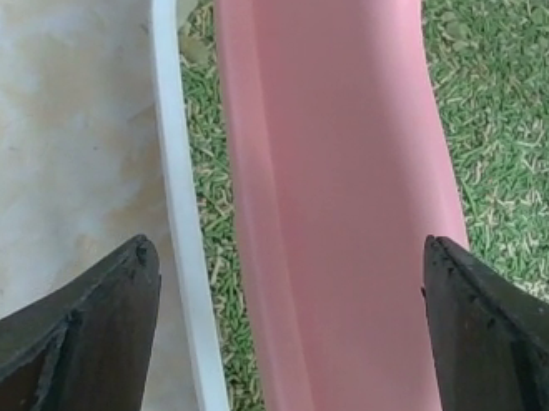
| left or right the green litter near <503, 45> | Right |
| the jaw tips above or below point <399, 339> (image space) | Above |
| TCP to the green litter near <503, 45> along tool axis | 20.3 centimeters |
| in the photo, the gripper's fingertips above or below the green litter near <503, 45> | Below |
